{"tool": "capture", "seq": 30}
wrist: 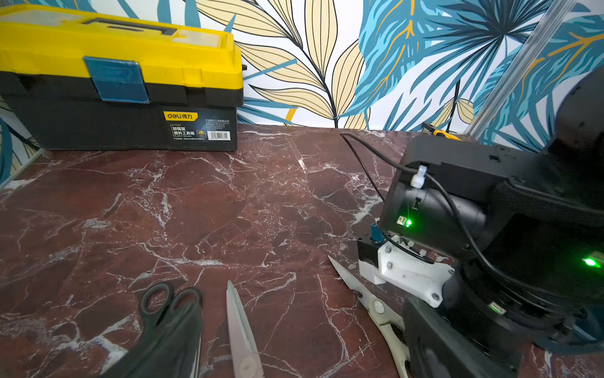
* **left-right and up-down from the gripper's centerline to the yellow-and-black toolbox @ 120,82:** left 10.6 inches and up 3.0 inches
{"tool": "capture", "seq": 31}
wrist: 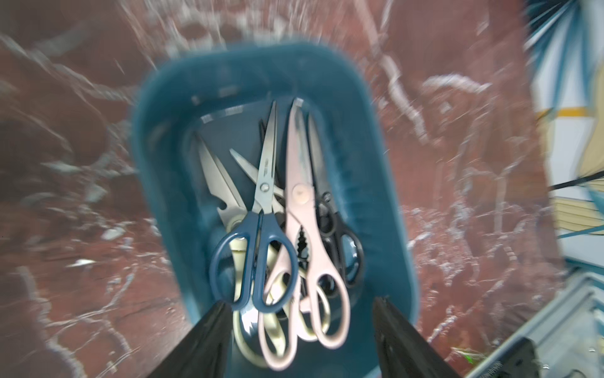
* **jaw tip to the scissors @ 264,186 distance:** 4.3 inches
